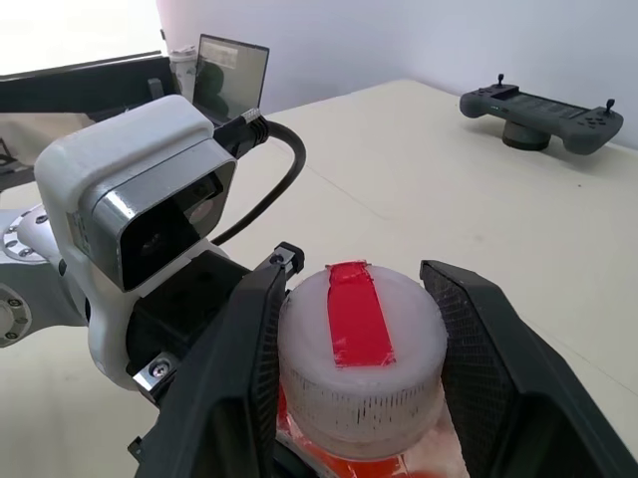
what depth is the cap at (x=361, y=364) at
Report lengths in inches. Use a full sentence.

The depth of the cap at (x=361, y=364) is 3.0 inches.

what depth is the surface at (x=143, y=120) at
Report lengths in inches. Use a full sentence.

The depth of the surface at (x=143, y=120) is 4.2 inches.

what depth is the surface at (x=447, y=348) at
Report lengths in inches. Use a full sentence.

The depth of the surface at (x=447, y=348) is 3.3 inches.

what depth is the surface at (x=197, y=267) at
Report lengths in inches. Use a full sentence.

The depth of the surface at (x=197, y=267) is 6.1 inches.

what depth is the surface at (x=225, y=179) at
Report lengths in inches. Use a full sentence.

The depth of the surface at (x=225, y=179) is 4.9 inches.

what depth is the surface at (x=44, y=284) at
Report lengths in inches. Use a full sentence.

The depth of the surface at (x=44, y=284) is 7.4 inches.

